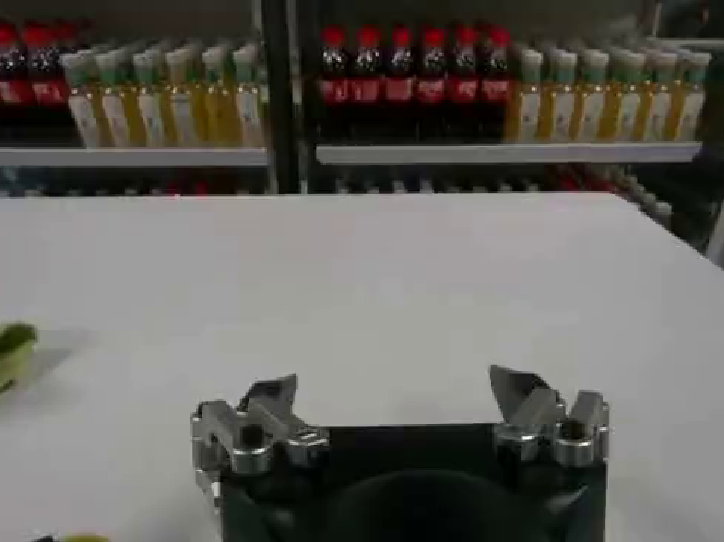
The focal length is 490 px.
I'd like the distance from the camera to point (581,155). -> 108.8 cm
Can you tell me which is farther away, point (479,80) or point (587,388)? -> point (479,80)
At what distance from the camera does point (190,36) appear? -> 129.6 cm
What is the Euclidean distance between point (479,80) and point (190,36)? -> 76.5 cm
